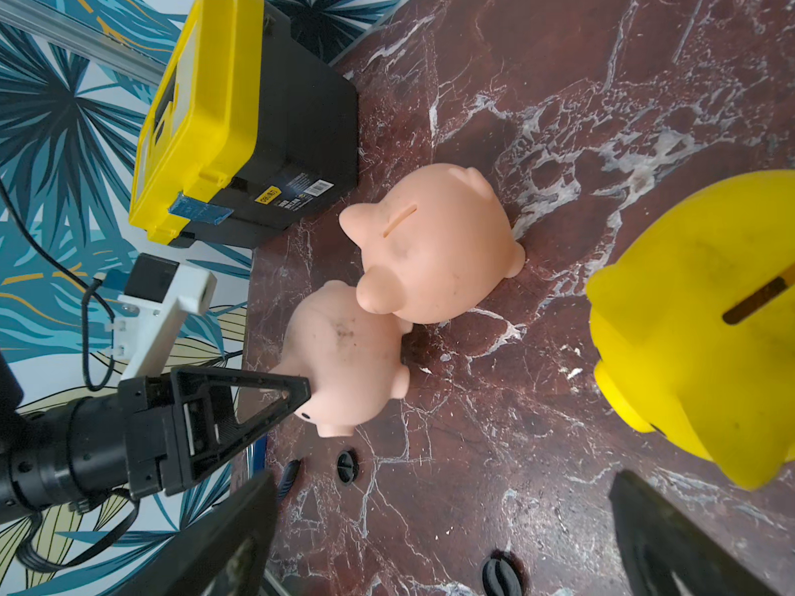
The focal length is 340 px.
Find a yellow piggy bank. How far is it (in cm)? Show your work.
Position in the image: (761, 313)
Edges: (753, 173), (776, 472)
Size in pixels = sqrt((776 - 753)^2 + (472 - 173)^2) = 300 px
Actual size ≈ 9.8 cm
Distance = focal length * actual size / size in pixels = 340 * 9.8 / 300 = 11.1 cm
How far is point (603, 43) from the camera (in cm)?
24.9
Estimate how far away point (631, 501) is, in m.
0.086
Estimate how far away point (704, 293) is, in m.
0.117
